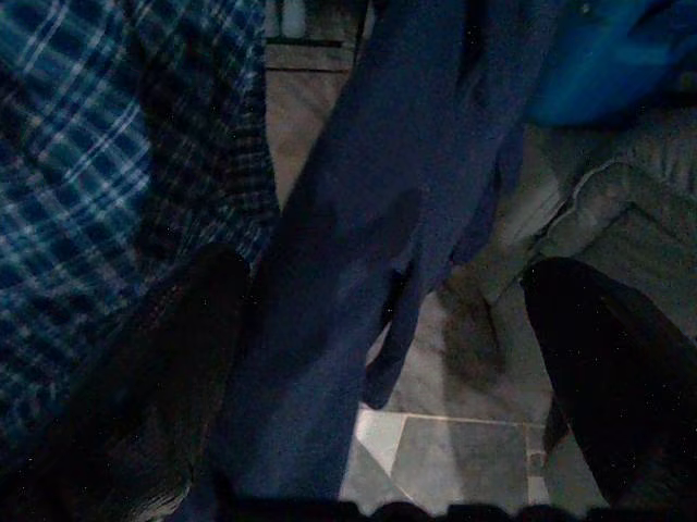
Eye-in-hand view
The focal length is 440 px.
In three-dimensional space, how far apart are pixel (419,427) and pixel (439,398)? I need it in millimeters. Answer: 67
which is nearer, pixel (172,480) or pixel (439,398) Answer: pixel (172,480)
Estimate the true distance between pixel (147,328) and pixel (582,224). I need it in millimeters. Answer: 592
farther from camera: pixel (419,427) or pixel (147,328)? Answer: pixel (419,427)
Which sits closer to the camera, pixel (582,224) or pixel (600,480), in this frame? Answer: pixel (600,480)
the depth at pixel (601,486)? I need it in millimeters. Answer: 72
